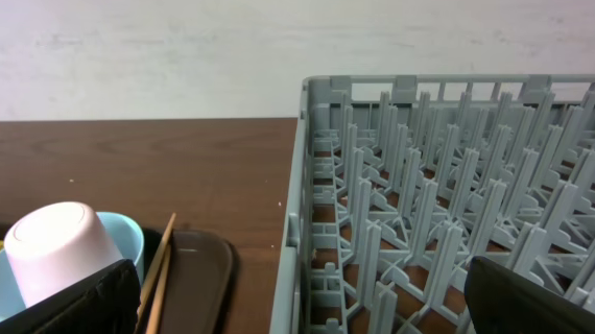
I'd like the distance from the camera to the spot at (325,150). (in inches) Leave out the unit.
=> 18.9
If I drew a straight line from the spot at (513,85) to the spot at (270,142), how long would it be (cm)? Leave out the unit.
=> 37.0
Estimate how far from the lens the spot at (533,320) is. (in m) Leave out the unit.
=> 0.070
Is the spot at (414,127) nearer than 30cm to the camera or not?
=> No
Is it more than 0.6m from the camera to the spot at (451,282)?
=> No
